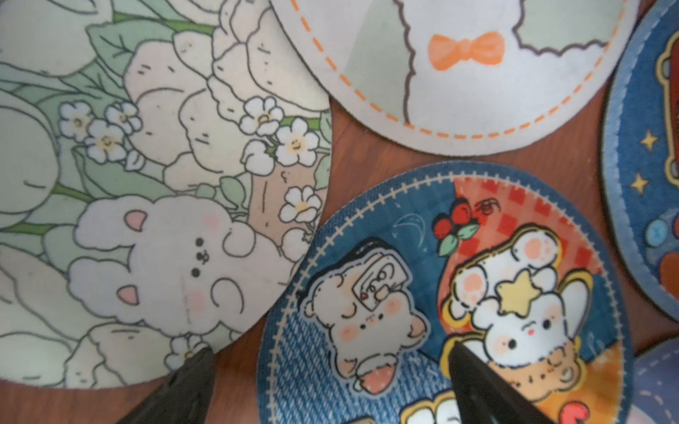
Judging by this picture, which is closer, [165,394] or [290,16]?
[165,394]

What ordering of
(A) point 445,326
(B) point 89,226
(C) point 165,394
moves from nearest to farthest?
(C) point 165,394
(B) point 89,226
(A) point 445,326

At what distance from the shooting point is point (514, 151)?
0.358 feet

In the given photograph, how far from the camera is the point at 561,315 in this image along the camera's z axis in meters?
0.116

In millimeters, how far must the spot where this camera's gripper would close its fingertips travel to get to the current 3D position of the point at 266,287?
37

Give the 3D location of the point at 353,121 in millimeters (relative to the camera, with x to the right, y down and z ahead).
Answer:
(8, -37, 99)

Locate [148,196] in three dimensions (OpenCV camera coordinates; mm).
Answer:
(-70, -7, 90)

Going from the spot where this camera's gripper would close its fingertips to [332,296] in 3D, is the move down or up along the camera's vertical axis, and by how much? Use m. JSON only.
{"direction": "up", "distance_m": 0.019}

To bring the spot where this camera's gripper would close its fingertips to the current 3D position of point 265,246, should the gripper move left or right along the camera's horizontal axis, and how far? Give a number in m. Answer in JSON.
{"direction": "left", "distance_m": 0.028}

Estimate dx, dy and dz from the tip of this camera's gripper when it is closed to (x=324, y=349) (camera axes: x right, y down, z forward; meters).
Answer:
(-0.004, 0.002, 0.007)

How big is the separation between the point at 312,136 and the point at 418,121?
0.046 metres

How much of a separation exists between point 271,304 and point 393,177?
71mm

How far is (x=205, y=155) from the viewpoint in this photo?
91 mm

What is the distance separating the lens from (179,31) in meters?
0.088

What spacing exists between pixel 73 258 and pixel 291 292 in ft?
0.264

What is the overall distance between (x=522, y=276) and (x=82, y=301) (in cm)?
18.4

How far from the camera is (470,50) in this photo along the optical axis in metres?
0.102

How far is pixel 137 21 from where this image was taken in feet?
0.283

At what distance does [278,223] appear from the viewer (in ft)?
0.316

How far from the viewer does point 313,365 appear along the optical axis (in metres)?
0.102

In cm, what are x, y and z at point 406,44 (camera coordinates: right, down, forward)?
(3.0, -6.7, 9.9)

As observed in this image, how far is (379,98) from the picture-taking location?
0.323 ft

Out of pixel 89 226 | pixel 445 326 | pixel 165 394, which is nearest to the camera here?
pixel 165 394

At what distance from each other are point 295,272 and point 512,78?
124 mm

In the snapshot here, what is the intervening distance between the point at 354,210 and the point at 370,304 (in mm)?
39
